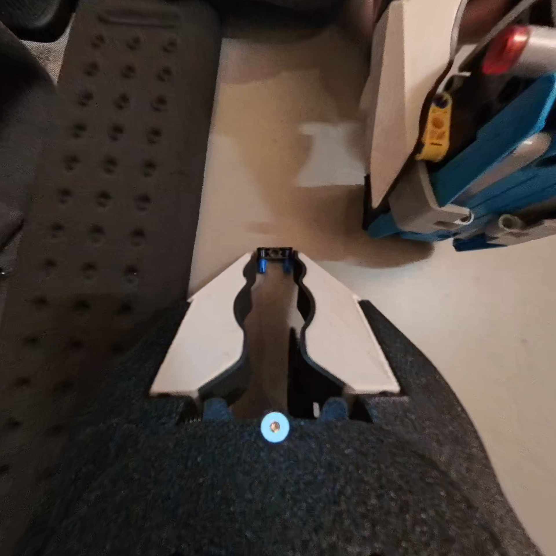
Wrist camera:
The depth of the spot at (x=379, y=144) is 3.6 in.
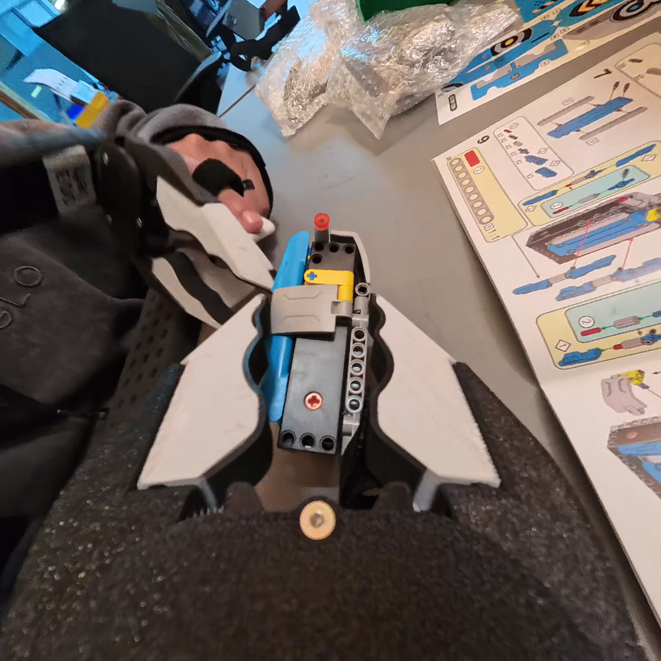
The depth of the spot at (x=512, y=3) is 10.1 in.
